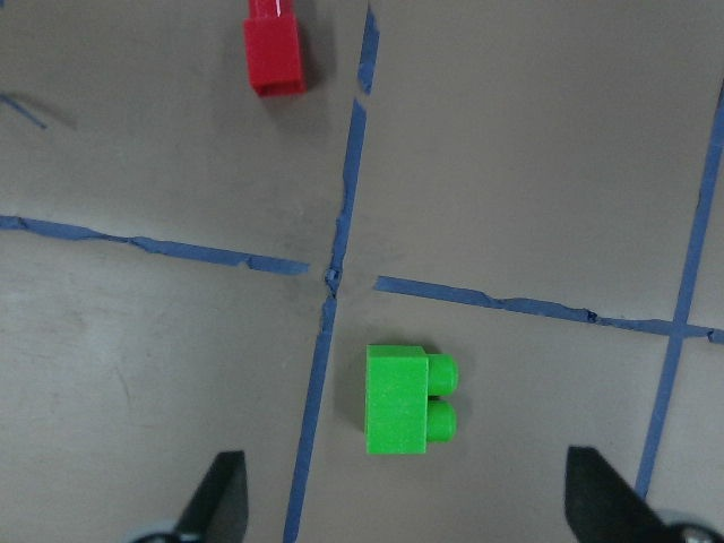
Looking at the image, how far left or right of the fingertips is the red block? It's 7 centimeters to the left.
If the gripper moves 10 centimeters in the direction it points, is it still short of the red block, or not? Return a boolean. True
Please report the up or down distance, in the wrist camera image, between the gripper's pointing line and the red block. Should be 18 centimeters up.
